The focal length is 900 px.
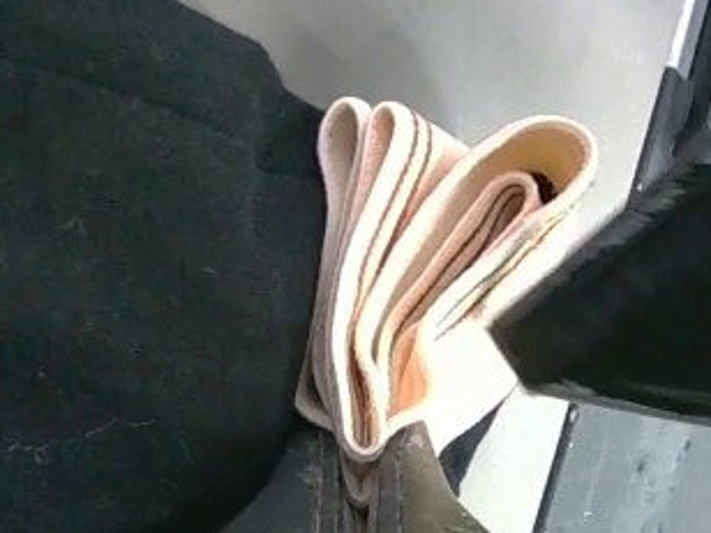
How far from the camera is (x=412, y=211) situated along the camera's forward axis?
5.68 inches

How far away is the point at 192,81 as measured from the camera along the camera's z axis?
0.125 metres

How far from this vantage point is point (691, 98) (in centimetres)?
26.4

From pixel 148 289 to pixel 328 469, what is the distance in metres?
0.034

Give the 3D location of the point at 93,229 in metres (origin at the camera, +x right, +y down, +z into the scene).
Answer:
(-0.033, -0.005, 0.115)

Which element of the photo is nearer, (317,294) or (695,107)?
(317,294)

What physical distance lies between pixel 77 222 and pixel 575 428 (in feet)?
0.493

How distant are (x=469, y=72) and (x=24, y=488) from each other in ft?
0.390

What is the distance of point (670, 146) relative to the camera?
0.256 m

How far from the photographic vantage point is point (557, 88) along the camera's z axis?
21.1 cm

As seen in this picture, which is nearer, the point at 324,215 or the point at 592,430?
the point at 324,215

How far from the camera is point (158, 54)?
0.121 m

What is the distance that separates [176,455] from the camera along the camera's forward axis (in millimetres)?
124

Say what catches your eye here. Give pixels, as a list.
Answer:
- pale tan band (425, 266)

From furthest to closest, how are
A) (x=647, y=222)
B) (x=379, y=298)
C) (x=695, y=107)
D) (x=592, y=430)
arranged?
(x=695, y=107) > (x=592, y=430) > (x=379, y=298) > (x=647, y=222)

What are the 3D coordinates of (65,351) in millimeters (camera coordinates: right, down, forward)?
(-36, 11, 112)

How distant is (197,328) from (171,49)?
0.124ft

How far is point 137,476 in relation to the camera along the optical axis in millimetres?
120
